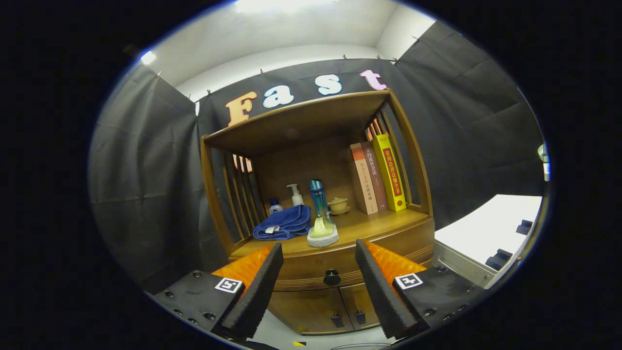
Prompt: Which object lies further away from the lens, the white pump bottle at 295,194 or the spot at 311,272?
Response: white pump bottle

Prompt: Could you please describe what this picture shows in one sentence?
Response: A fisheye view shows a two-fingered gripper facing a wooden cabinet that holds books, bottles and a blue cloth, with letters spelling "Fast" above it and dark sheeting around it.

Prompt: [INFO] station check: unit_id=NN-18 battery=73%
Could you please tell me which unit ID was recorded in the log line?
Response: The recorded unit ID is NN-18.

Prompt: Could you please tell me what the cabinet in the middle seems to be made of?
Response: Brown wood

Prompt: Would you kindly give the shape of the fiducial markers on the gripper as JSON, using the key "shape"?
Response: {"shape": "square"}

